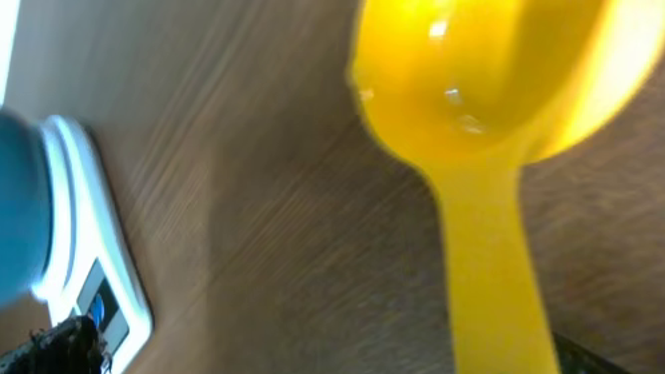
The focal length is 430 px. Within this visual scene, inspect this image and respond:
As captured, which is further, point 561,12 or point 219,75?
point 219,75

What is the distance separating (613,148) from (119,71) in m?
0.300

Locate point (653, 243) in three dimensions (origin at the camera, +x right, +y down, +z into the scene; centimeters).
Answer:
(6.9, 1.2, 9.6)

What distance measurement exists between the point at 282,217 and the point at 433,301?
0.073m

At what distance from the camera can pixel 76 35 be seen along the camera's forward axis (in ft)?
1.189

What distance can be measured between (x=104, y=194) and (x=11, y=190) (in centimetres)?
5.6

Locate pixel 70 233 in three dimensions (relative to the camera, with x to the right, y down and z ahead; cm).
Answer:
(-18.6, 3.3, 29.7)

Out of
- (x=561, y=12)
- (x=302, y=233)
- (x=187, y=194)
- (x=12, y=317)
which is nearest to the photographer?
(x=561, y=12)

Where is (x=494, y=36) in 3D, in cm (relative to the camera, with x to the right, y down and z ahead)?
(4.1, -3.8, 11.1)

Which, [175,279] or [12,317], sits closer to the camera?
[175,279]

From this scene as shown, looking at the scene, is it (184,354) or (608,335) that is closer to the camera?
(608,335)

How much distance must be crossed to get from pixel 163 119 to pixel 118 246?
0.095 metres

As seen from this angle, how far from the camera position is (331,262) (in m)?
0.161

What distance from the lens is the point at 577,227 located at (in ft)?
0.347

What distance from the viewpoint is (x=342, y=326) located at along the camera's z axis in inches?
6.26

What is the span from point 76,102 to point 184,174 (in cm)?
20.6

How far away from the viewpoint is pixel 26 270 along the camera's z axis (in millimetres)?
285

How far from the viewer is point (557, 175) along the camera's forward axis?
0.355ft

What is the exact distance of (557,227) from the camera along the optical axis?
109mm

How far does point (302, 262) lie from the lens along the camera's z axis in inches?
6.80

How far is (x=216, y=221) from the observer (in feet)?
0.705

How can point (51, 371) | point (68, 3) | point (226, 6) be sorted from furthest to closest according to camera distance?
point (68, 3) → point (226, 6) → point (51, 371)
